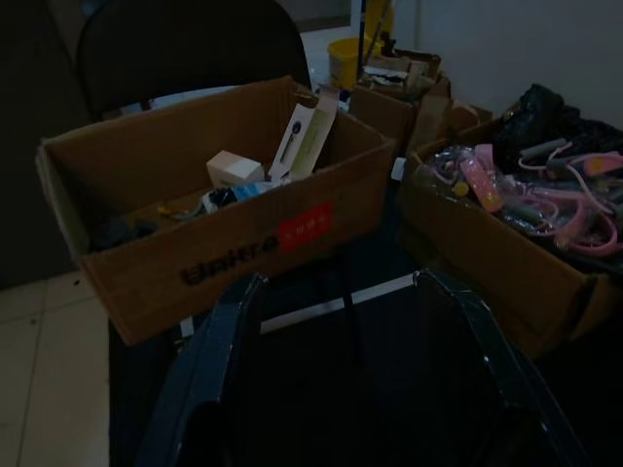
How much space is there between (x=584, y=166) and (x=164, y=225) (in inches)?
32.12

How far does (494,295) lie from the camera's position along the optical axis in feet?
2.858

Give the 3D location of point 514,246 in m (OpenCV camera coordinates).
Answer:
(0.392, 0.027, 0.781)

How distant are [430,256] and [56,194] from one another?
834 mm

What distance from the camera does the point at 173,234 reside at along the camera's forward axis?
446 mm

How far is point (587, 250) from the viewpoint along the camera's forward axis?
2.419 feet

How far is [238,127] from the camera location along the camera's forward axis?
0.753 m

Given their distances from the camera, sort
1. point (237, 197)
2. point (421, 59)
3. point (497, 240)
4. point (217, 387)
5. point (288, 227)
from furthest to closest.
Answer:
point (421, 59)
point (497, 240)
point (237, 197)
point (288, 227)
point (217, 387)

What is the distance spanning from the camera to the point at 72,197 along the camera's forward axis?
1.975ft

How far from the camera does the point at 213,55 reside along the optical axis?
723mm

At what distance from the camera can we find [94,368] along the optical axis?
0.918 m

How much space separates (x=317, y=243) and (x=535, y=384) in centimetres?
55.1

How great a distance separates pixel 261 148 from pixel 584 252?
0.650 metres

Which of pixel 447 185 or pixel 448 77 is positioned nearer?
pixel 447 185

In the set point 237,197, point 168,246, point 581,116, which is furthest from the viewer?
point 581,116

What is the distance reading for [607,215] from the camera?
0.759 m

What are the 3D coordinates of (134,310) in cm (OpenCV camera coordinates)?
(-22.1, 9.6, 48.5)

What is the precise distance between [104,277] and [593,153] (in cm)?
91.0

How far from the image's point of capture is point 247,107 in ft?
2.428

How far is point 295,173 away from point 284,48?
0.829ft

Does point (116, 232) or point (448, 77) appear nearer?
point (116, 232)

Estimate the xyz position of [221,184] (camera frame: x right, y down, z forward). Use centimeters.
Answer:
(-18.0, -9.3, 75.9)

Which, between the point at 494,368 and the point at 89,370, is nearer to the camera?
the point at 494,368
